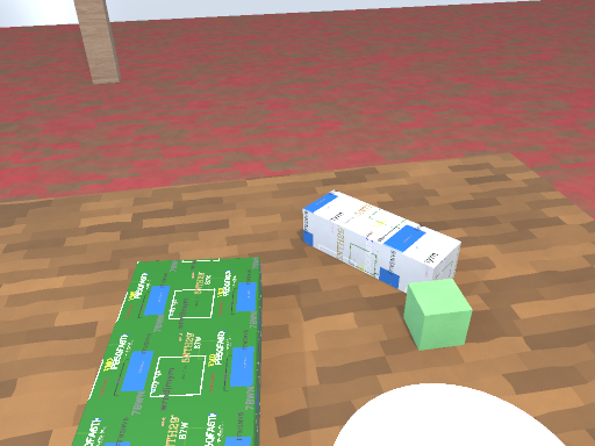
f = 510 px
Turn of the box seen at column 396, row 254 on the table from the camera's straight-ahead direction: 48 deg
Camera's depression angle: 33 deg
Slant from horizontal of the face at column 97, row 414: 0 deg
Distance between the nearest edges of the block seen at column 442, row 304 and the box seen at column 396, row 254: 1.0 cm
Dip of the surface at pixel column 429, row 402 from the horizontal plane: 46 deg
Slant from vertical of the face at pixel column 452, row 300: 90 deg
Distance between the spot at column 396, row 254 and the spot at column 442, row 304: 6.0 cm
